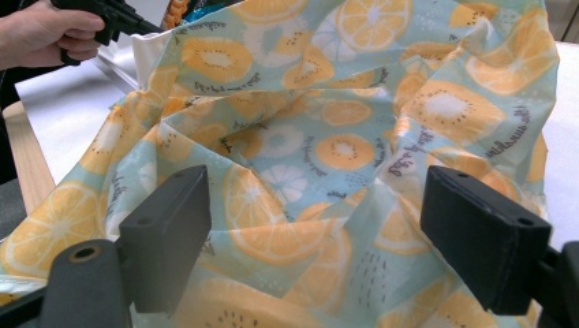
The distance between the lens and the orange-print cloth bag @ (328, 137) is 25.7 centimetres.
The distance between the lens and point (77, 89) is 43.0 centimetres.
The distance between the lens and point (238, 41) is 21.7 centimetres.
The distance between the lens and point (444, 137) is 11.5 centimetres.
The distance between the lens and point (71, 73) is 48.3 centimetres.
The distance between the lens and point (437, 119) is 12.7 centimetres.
